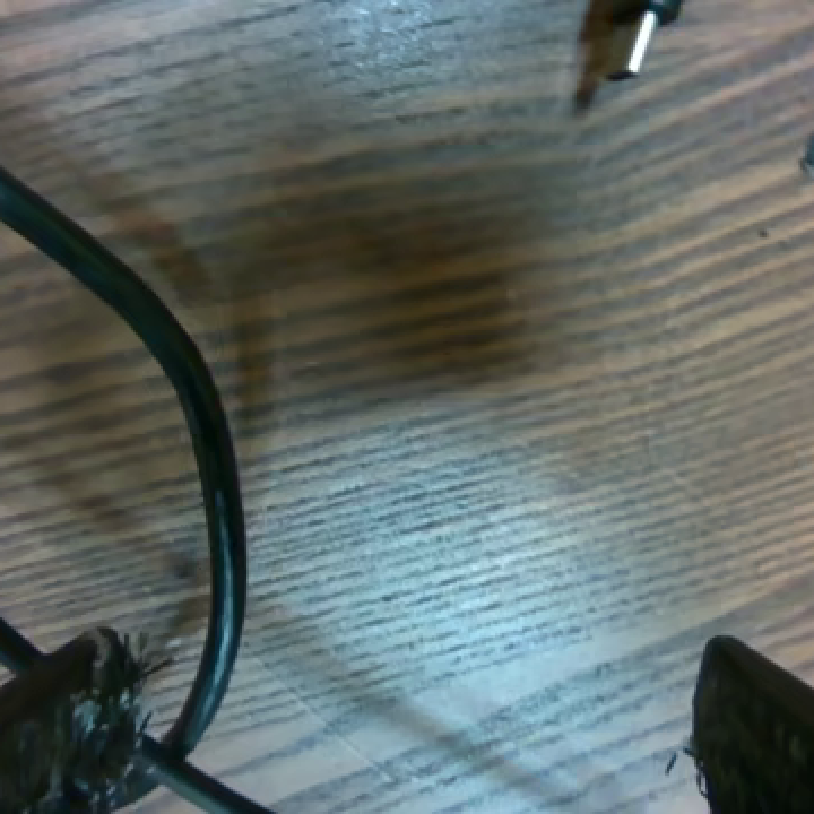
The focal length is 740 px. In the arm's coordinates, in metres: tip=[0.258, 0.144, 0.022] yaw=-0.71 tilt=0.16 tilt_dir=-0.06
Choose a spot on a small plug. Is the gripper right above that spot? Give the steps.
Small plug: at (629, 37)
Spot straight below the gripper: (403, 555)
Offset right in the image ≈ 0.032 m
Offset up in the image ≈ 0.079 m
Image right, in the arm's axes = (cos(yaw), sin(yaw)) = (cos(-0.71), sin(-0.71)) = (0.758, -0.652)
Image up, in the arm's axes = (-sin(yaw), cos(yaw)) = (0.652, 0.758)
Move = offset right × image right + offset up × image up = 0.032 × (0.758, -0.652) + 0.079 × (0.652, 0.758) = (0.076, 0.039) m
New position = tip + move = (0.258, 0.144) + (0.076, 0.039) = (0.334, 0.183) m
Distance to move = √(0.076² + 0.039²) = 0.085 m
Lined up (within 0.02 m)? 0.085 ≥ 0.02, so no
